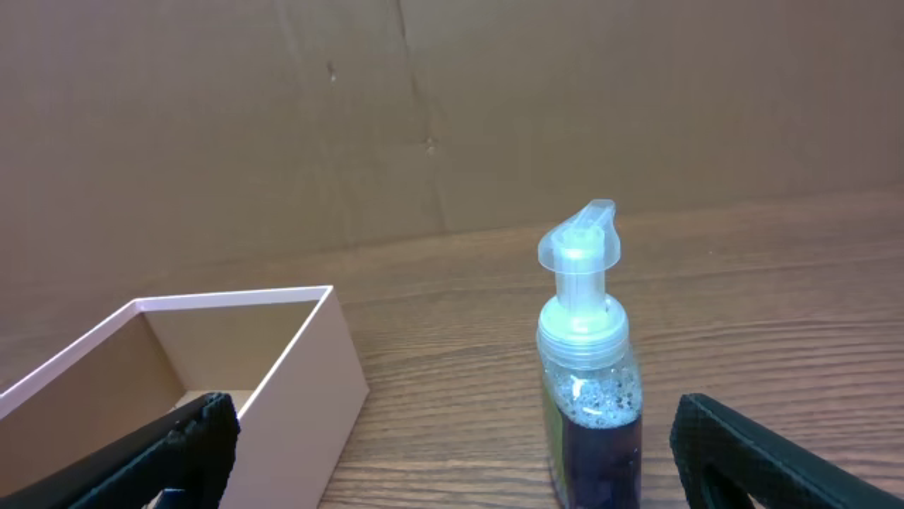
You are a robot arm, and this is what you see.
- How far is the bottle near (591, 373) displaced sideways from the gripper fingers? Round it.
- right: 6 centimetres
- What is the remaining forward travel for the fingers to reach the box near (256, 345)? Round it.
- around 24 centimetres
- Depth estimate for the bottle near (591, 373), please. Round it.
- around 20 centimetres
- If I wanted my jaws lined up with the box near (256, 345), how far would I slide sideways? Round it.
- left: 16 centimetres
